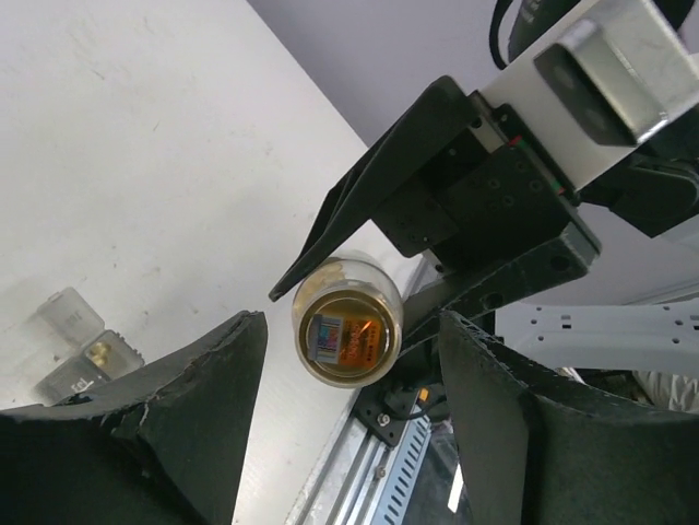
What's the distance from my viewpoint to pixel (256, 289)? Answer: 44.3 centimeters from the camera.
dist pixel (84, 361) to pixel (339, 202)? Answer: Roughly 22.6 centimeters.
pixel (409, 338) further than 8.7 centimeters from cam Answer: yes
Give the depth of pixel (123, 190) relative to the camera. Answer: 38.9 centimeters, roughly.
